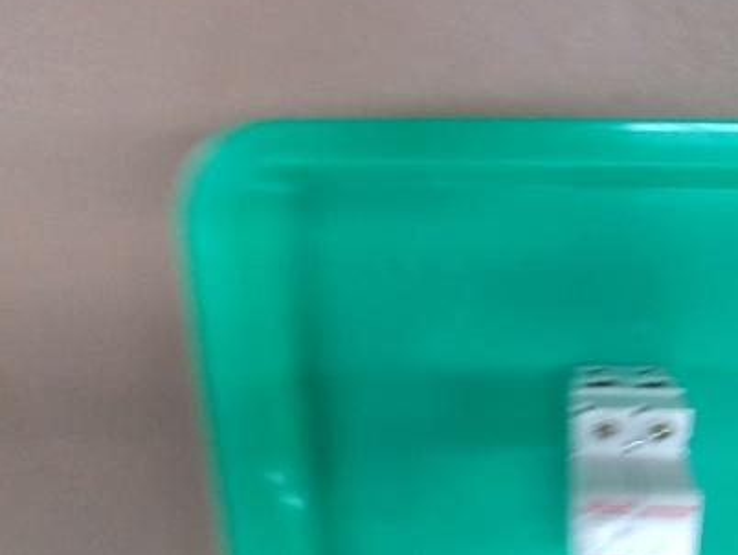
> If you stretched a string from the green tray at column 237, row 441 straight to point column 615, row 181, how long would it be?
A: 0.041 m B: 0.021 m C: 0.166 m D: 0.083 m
C: 0.166 m
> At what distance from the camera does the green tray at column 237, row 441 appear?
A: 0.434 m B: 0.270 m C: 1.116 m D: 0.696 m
B: 0.270 m
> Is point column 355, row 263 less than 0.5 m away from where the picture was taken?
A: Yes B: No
A: Yes
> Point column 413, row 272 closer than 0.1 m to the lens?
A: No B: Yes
A: No
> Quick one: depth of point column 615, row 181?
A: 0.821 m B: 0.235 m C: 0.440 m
B: 0.235 m
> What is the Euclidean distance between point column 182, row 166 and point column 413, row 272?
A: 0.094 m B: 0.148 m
A: 0.094 m
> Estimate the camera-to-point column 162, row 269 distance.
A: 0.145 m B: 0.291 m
B: 0.291 m
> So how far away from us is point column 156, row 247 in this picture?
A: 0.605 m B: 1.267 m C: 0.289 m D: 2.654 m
C: 0.289 m
